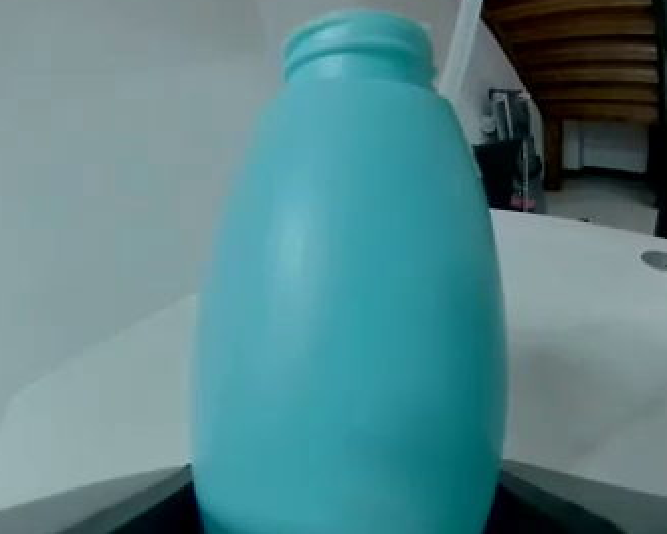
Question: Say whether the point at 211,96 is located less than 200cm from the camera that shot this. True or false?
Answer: true

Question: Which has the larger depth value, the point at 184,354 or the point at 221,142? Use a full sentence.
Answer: Seen from the camera, of the point at 184,354 and the point at 221,142 the further one is the point at 221,142.

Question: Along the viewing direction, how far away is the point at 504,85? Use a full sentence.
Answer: Judging by eye, the point at 504,85 is 220.1cm from the camera.

